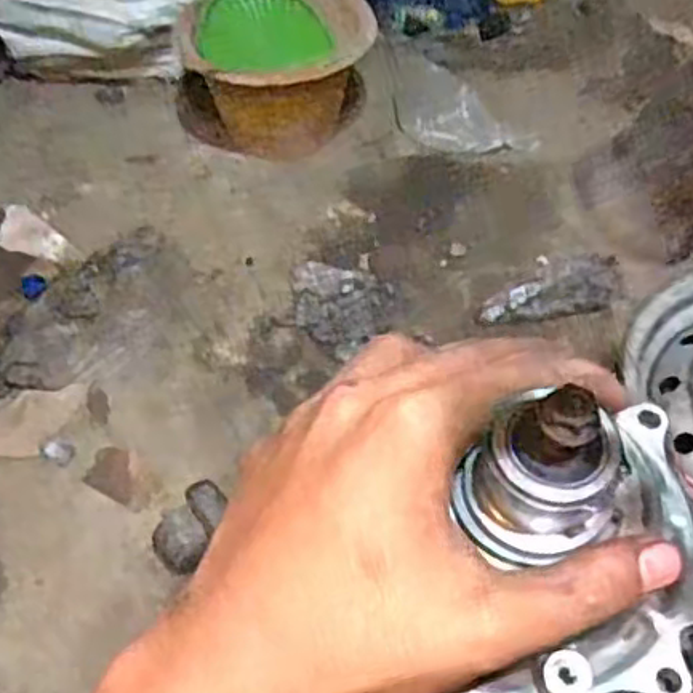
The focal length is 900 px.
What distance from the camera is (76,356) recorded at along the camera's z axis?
1.01 meters

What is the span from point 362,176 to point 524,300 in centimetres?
26.9

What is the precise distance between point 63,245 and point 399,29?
2.207 feet

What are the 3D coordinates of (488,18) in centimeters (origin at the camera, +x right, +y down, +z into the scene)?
(23.2, -53.2, 146.8)

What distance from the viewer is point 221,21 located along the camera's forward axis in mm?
1142

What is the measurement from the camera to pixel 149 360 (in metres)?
1.02

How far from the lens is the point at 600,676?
0.27 meters

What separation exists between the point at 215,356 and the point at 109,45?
0.53 metres

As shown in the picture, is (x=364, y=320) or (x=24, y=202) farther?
(x=24, y=202)

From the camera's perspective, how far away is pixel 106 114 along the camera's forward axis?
128.6 centimetres

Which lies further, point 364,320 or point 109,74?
point 109,74

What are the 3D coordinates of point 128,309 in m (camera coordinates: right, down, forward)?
(-0.257, -0.043, 1.062)

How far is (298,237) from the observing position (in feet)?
3.71

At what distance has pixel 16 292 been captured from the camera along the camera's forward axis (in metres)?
1.07

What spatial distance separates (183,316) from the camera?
106.3cm

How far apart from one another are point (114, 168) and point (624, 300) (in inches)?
27.12

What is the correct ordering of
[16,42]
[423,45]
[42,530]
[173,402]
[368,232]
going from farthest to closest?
[423,45], [16,42], [368,232], [173,402], [42,530]

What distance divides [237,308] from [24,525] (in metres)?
0.34

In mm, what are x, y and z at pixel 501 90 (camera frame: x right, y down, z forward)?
(260, -429, 1511)

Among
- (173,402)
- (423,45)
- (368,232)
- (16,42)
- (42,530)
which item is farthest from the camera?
(423,45)

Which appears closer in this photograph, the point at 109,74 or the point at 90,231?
the point at 90,231

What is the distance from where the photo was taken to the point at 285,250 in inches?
44.18

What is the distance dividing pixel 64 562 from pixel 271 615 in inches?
26.95
